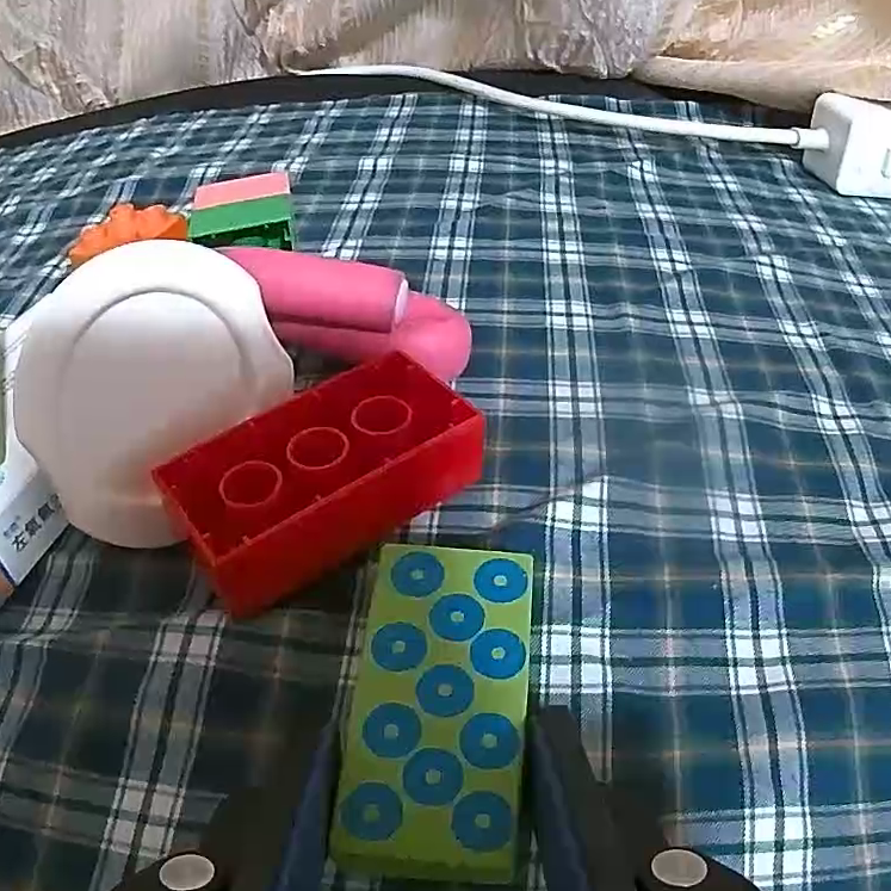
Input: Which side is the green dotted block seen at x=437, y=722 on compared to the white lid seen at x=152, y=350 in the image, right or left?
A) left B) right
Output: B)
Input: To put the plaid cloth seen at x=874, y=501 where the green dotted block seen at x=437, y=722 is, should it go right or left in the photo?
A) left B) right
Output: A)
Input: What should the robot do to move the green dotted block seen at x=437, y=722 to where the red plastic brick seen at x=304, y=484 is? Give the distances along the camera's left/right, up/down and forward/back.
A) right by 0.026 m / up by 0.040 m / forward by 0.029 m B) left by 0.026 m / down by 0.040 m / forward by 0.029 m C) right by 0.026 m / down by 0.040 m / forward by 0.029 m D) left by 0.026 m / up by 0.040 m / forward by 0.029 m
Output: D)
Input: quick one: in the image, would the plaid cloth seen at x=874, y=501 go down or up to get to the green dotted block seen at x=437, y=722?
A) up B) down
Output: B)
